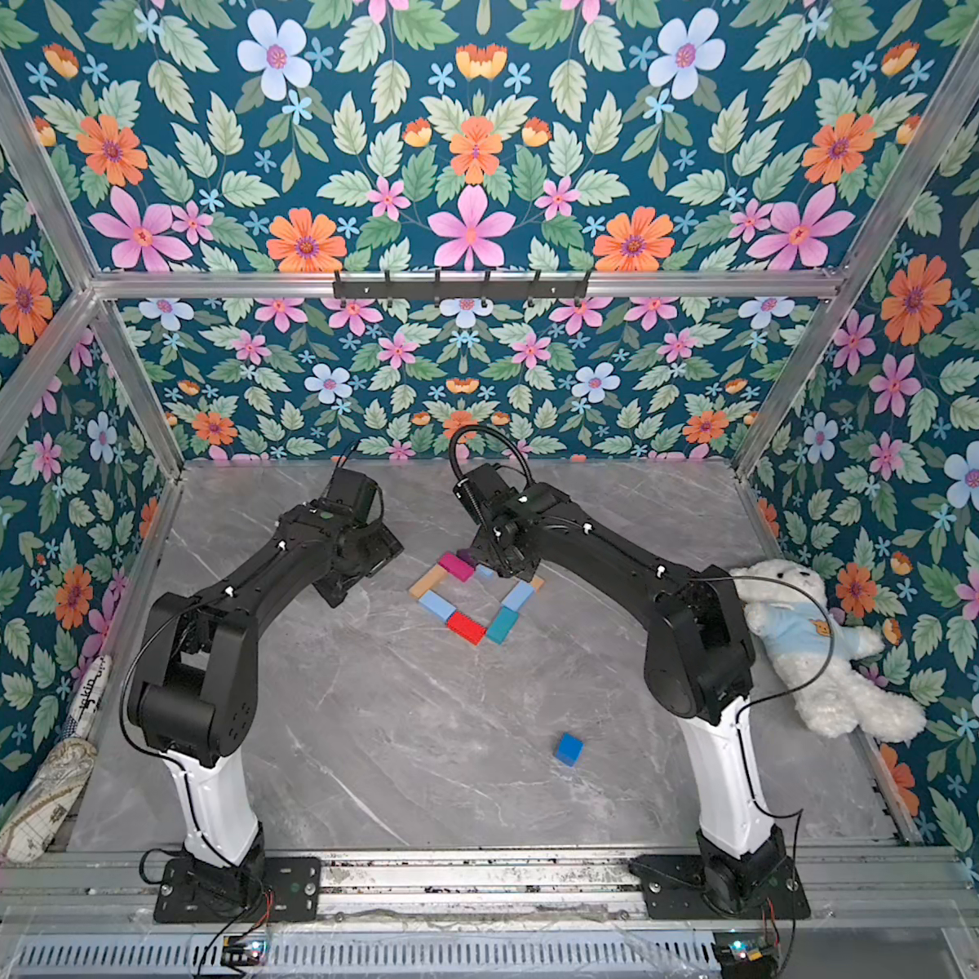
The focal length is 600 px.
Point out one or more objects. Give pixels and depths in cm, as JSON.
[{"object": "black hook rail", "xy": [487, 288], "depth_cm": 93.4}, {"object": "rolled patterned cloth", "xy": [38, 820], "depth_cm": 77.9}, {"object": "blue square block", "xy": [569, 750], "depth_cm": 85.1}, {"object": "aluminium front rail", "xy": [902, 887], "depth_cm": 76.4}]
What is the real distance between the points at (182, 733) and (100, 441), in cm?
70.5
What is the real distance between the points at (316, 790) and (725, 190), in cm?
102.9
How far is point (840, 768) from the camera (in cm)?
84.7
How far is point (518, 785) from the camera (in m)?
0.84
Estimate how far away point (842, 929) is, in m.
0.72
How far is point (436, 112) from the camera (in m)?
0.77
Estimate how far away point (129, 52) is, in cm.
72.2
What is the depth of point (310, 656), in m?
0.96
